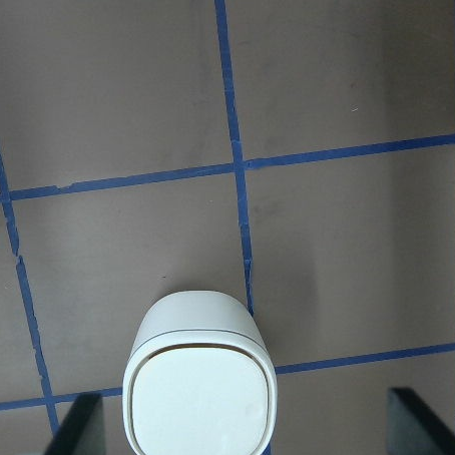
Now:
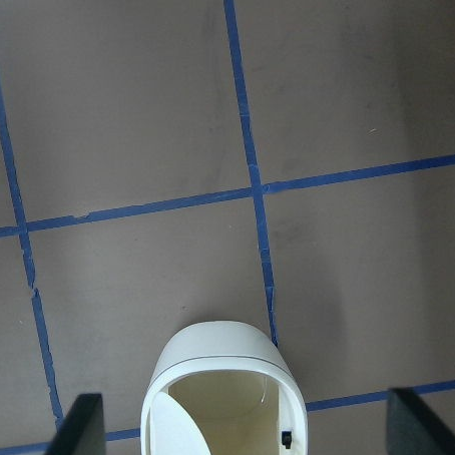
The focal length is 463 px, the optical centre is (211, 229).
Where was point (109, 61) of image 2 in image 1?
[93, 29]
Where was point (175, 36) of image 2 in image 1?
[161, 5]
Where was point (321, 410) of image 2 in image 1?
[289, 373]
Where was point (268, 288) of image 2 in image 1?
[246, 260]
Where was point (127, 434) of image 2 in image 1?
[110, 392]
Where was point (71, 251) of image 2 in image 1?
[55, 220]
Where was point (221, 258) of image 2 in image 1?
[202, 230]
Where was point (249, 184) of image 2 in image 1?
[231, 160]
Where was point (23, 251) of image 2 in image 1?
[7, 219]
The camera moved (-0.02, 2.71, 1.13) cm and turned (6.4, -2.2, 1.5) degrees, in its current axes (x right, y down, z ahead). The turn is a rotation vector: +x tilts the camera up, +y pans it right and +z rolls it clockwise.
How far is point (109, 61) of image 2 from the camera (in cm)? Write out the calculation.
Match in image 1: (93, 29)
Lens distortion: small
Corrected for the turn = (93, 29) rotated by (-6.4, 2.2, -1.5) degrees = (112, 92)
Disparity in y = 92 - 61 = 31 px
Pixels from centre = 92 - 229 = -137 px
Depth = (focal length * move down - pixels from centre * move ahead) / disparity = (463 * 2.71 - (-137) * 1.13) / 31 = (1254.73 - (-154.81)) / 31 = 1409.54 / 31 = 45.5 cm
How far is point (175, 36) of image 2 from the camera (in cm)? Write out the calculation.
Match in image 1: (161, 5)
Lens distortion: small
Corrected for the turn = (161, 5) rotated by (-6.4, 2.2, -1.5) degrees = (176, 68)
Disparity in y = 68 - 36 = 32 px
Pixels from centre = 68 - 229 = -161 px
Depth = (focal length * move down - pixels from centre * move ahead) / disparity = (463 * 2.71 - (-161) * 1.13) / 32 = (1254.73 - (-181.93)) / 32 = 1436.66 / 32 = 44.9 cm
